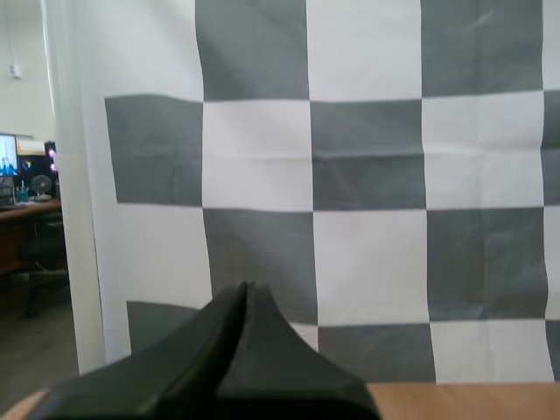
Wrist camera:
Pixel 338,94 is at a depth of 0.38 m.
In this image, the depth of pixel 31,31 is roughly 2.52 m.
Relative to the camera, pixel 27,21 sits at a depth of 2.51 m.
